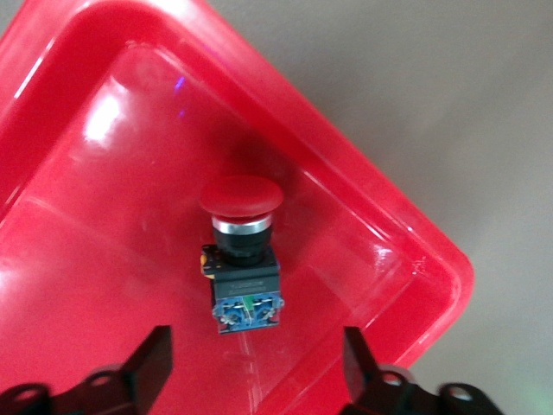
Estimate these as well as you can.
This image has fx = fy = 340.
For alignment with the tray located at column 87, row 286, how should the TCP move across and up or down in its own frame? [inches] left by 3.6 inches, up by 0.8 inches
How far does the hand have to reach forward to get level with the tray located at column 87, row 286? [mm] about 13 millimeters
